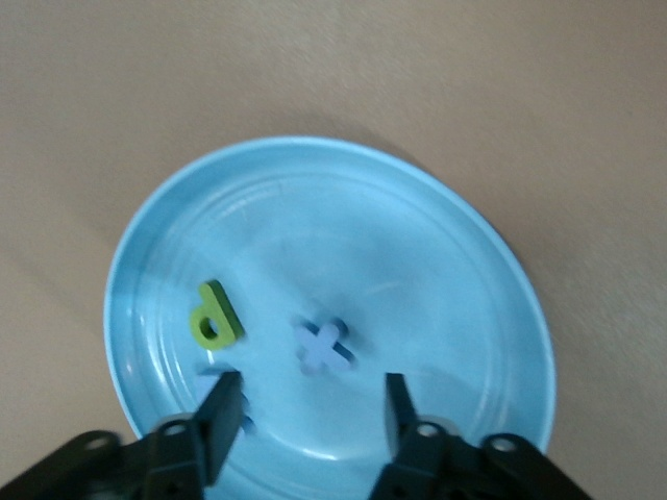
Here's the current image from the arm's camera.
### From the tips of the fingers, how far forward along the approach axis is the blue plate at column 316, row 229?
~20 millimetres

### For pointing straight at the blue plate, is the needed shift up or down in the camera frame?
up

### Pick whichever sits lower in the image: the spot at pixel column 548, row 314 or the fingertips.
the fingertips

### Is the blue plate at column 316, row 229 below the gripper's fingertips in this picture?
no

